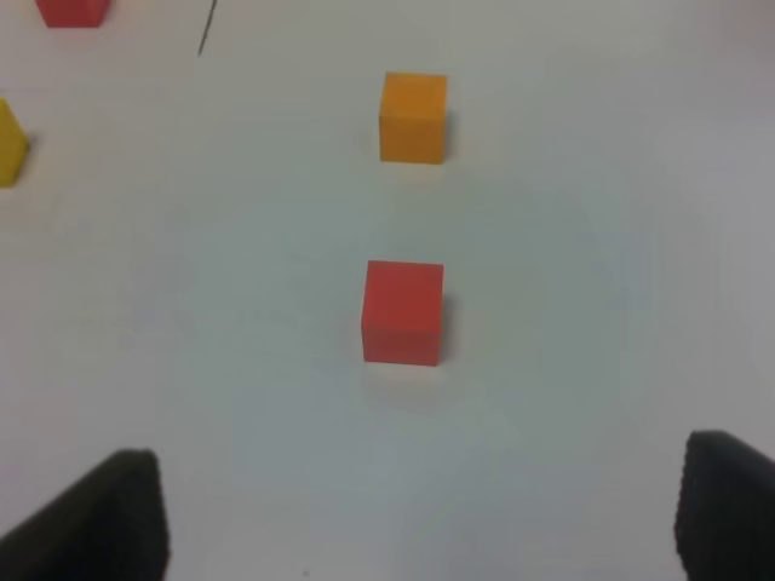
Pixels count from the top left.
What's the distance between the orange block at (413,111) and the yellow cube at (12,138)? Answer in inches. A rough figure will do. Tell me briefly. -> roughly 10 in
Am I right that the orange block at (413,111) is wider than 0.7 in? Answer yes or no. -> Yes
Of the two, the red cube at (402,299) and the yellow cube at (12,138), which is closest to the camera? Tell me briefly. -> Looks like the red cube.
